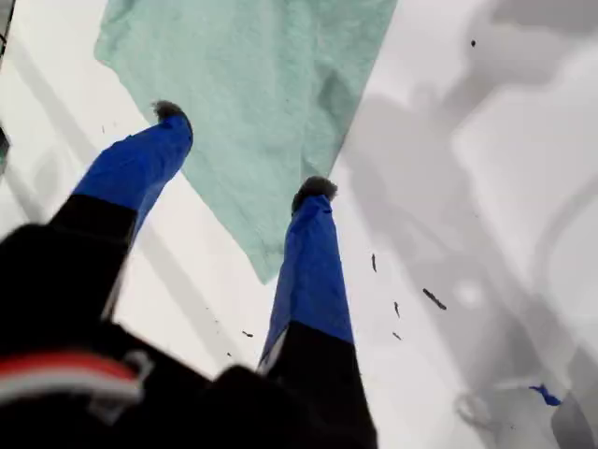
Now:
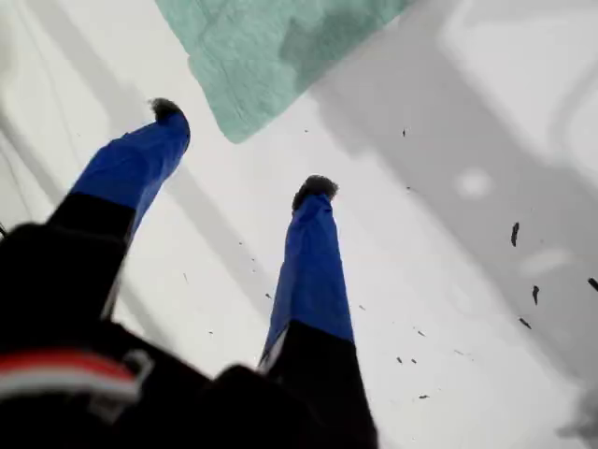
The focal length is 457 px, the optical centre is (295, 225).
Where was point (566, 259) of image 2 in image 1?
[405, 275]
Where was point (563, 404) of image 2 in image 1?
[434, 403]
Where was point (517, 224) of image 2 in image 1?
[372, 254]
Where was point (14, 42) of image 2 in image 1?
[52, 169]
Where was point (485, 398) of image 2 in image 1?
[382, 411]
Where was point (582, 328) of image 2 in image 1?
[428, 329]
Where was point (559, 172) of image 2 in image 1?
[387, 213]
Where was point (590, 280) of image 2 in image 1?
[423, 288]
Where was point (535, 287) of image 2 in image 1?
[393, 301]
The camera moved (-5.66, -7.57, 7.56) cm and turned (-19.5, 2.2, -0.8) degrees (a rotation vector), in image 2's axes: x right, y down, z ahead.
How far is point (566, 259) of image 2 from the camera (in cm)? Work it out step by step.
Same point in image 1: (405, 275)
Lens distortion: small
Corrected for the turn = (405, 275) rotated by (19.5, -2.2, 0.8) degrees = (389, 119)
Shift in x = 389 - 566 = -177 px
Pixels from centre = 389 - 295 = 94 px
Depth = (focal length · move right - pixels from centre · move ahead) / shift = (457 · (-5.66) - 94 · 7.56) / (-177) = (-2586.62 - 710.64) / (-177) = -3297.26 / (-177) = 18.6 cm
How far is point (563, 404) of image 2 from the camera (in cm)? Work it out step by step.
Same point in image 1: (434, 403)
Lens distortion: small
Corrected for the turn = (434, 403) rotated by (19.5, -2.2, 0.8) degrees = (405, 240)
Shift in y = 240 - 404 = -164 px
Pixels from centre = 240 - 225 = 15 px
Depth = (focal length · move down - pixels from centre · move ahead) / shift = (457 · (-7.57) - 15 · 7.56) / (-164) = (-3459.49 - 113.4) / (-164) = -3572.89 / (-164) = 21.8 cm
